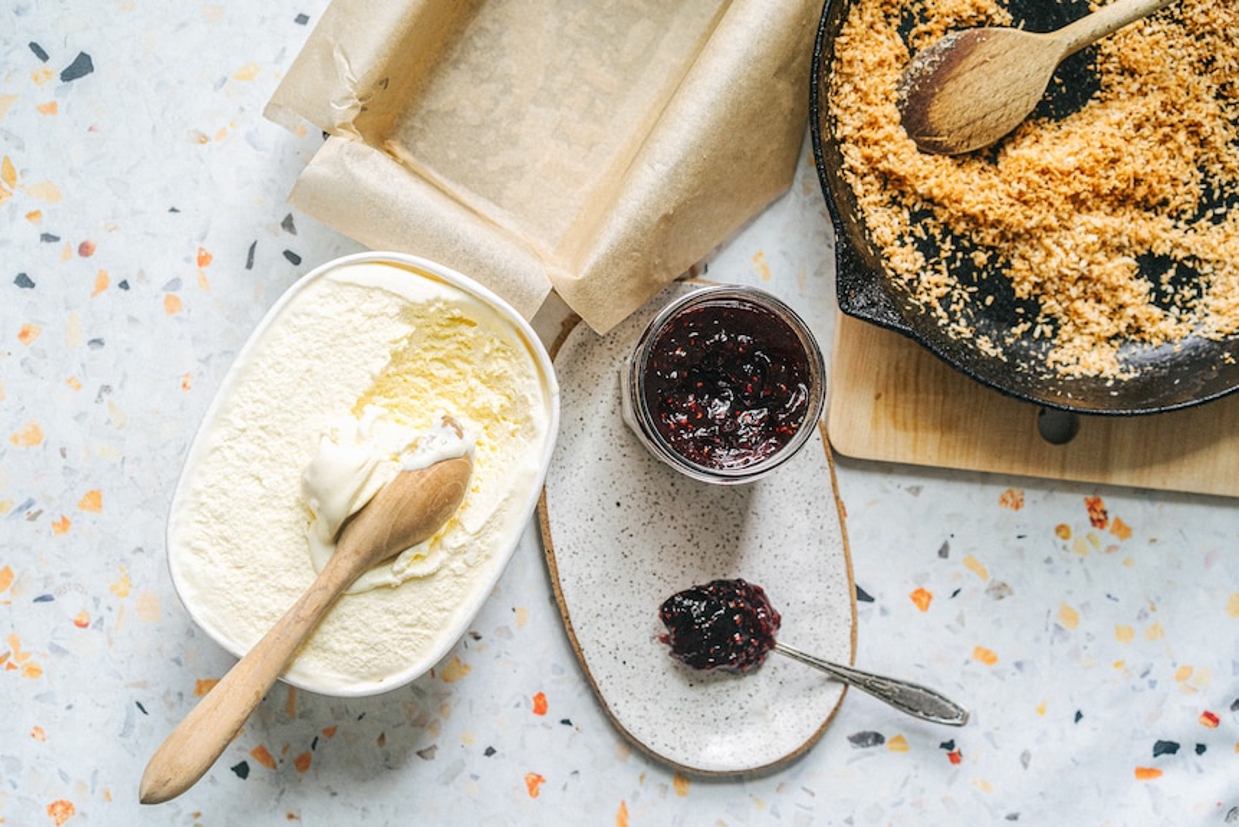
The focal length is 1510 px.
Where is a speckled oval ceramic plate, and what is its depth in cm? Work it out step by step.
Location: (686, 547)
Opposite edges: (565, 335), (789, 758)
Size in the image = √((789 - 565)² + (758 - 335)²) = 479 px
Physical size ≈ 21.5 cm
Distance from the camera = focal length × physical size / size in the image = 1510 × 21.5 / 479 = 67.8 cm
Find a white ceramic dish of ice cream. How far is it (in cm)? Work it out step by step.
Location: (349, 409)
Opposite edges: (237, 655), (462, 279)
Size in the image = √((462 - 237)² + (655 - 279)²) = 438 px
Physical size ≈ 17.5 cm
Distance from the camera = focal length × physical size / size in the image = 1510 × 17.5 / 438 = 60.3 cm
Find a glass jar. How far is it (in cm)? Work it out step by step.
Location: (725, 384)
Opposite edges: (624, 419), (820, 350)
Size in the image = √((820 - 624)² + (419 - 350)²) = 208 px
Physical size ≈ 8.8 cm
Distance from the camera = focal length × physical size / size in the image = 1510 × 8.8 / 208 = 63.9 cm
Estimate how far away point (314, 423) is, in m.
0.602
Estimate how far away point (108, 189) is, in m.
0.673
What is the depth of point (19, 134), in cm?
67.2
